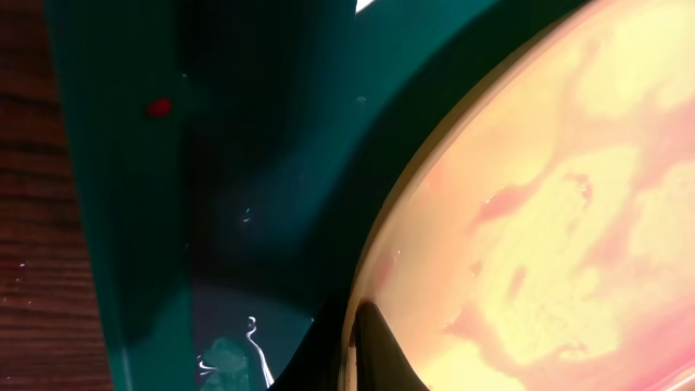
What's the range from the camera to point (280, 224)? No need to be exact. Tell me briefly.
83 millimeters, roughly.

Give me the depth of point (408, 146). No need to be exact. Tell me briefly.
About 80 millimeters.

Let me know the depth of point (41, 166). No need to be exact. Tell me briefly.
Around 69 millimeters.

